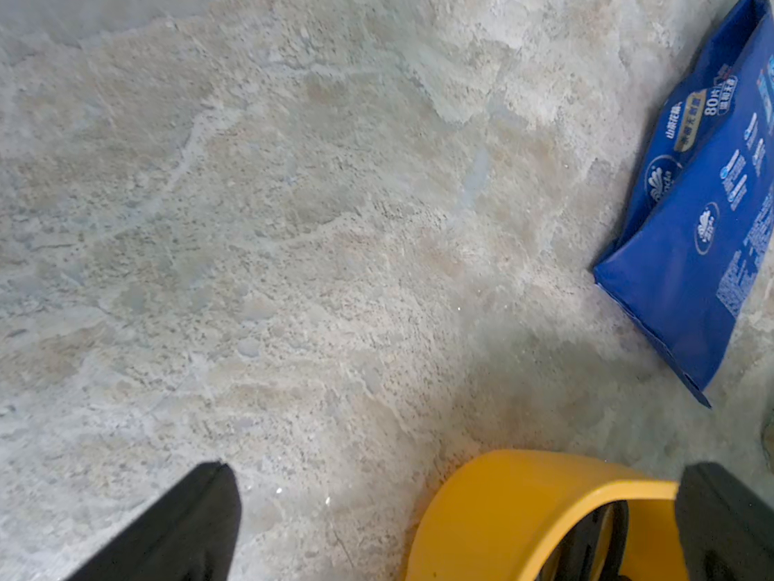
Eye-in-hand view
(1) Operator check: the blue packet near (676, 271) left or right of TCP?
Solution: Right.
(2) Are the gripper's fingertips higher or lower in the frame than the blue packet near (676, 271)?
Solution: Lower.
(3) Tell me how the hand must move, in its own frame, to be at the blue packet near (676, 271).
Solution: Right 11.7 cm, then down 4.6 cm, then forward 14.9 cm.
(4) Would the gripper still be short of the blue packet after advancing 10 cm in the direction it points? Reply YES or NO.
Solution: YES.
